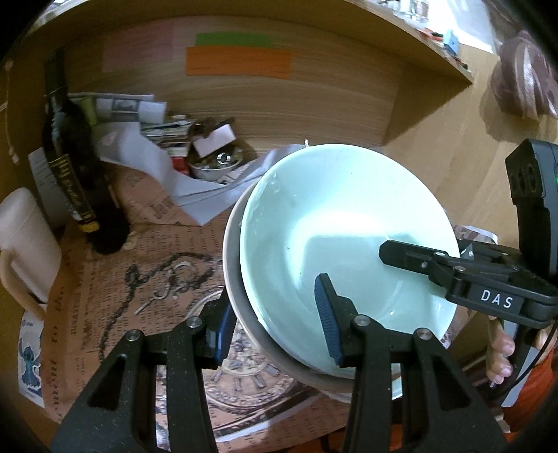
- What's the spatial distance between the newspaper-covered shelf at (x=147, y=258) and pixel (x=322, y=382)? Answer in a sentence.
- Measured in 3D, the distance from the newspaper-covered shelf at (x=147, y=258) to pixel (x=322, y=382) is 25.2 centimetres.
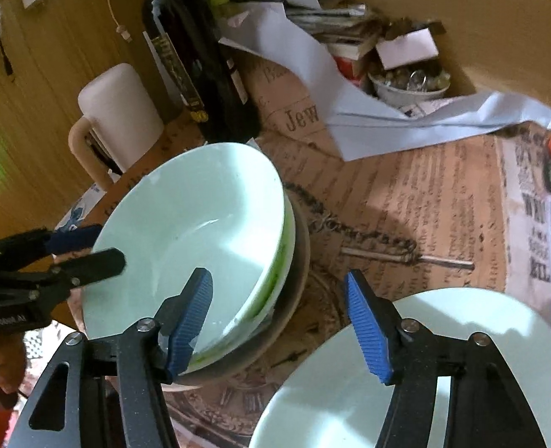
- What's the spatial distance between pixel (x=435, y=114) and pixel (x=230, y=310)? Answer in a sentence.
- Measured in 3D, the distance from pixel (x=435, y=114) to pixel (x=230, y=310) is 27.9 centimetres.
